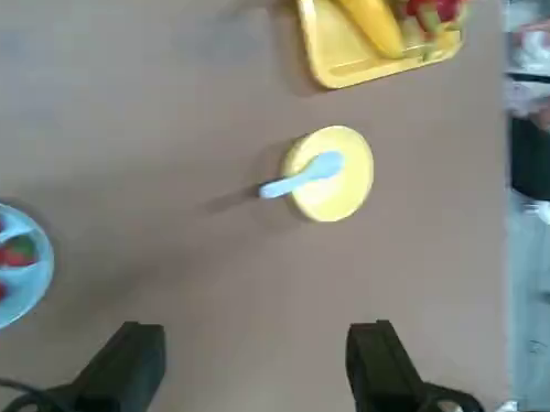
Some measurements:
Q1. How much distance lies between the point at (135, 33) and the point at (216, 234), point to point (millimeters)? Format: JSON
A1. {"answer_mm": 240}

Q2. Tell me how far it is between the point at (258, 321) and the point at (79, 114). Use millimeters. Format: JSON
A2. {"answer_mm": 333}

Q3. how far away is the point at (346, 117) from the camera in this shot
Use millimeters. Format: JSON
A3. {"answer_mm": 577}

